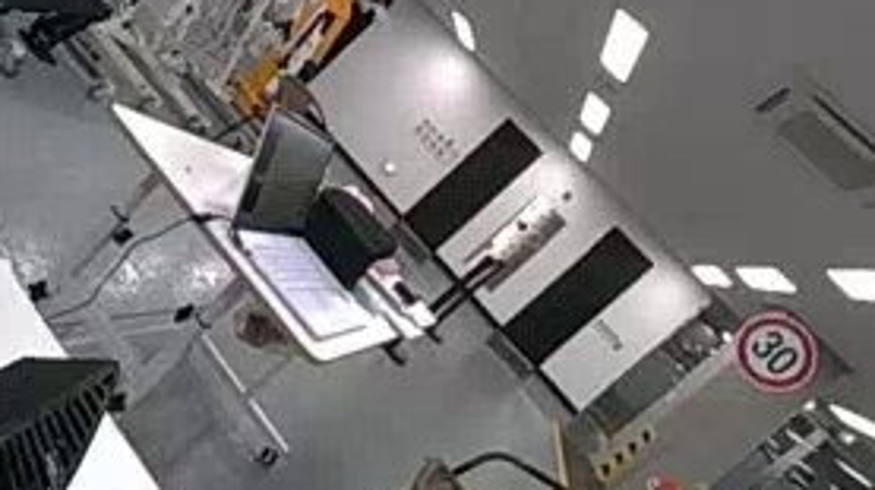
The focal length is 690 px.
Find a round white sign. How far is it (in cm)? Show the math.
Pixel: (775, 343)
Edges: (737, 352), (816, 352)
Apparent size = 816 - 737 = 79 px
True size: about 47.3 cm
Depth = focal length * true size / apparent size = 690 * 47.3 / 79 = 413.1 cm
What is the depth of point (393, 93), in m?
8.916
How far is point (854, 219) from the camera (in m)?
4.258
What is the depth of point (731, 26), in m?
3.754
